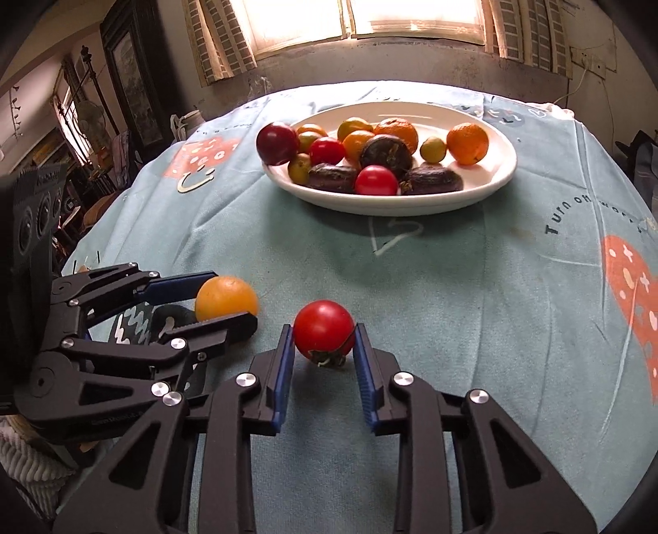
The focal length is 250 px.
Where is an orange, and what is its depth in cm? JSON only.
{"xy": [467, 141], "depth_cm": 18.3}
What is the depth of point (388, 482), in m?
0.08
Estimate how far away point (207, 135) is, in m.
0.42
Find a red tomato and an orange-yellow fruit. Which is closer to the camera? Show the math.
Red tomato: at (375, 178), depth ≈ 16.6 cm
Orange-yellow fruit: at (396, 127), depth ≈ 20.4 cm
Comparison: 16.6 < 20.4
Answer: red tomato
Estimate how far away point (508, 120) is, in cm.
24.7
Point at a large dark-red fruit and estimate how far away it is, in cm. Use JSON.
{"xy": [277, 141], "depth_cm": 19.0}
